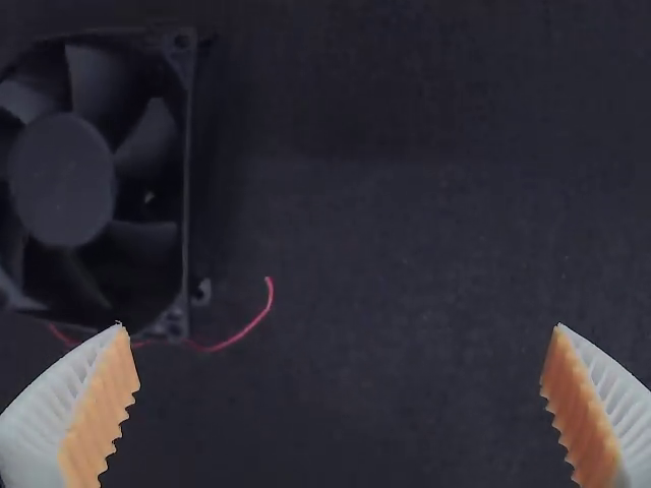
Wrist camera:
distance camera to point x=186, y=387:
208 mm
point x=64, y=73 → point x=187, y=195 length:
60 mm
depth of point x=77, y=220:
158 mm
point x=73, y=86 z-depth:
147 mm
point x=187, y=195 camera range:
152 mm
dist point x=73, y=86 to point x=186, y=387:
122 mm
